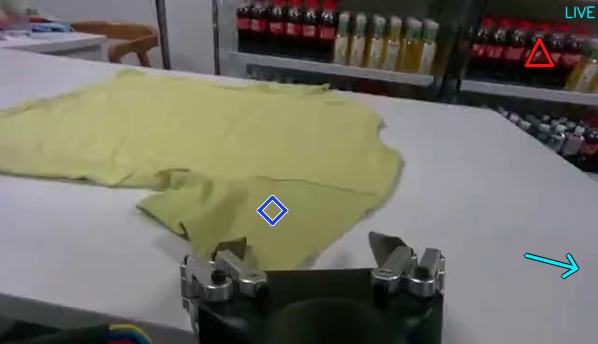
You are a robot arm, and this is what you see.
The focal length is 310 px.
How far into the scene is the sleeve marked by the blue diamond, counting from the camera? 276 millimeters
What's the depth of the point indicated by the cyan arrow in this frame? 245 millimeters
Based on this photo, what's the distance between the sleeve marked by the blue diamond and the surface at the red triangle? 1441 millimeters
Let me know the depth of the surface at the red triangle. 1210 millimeters
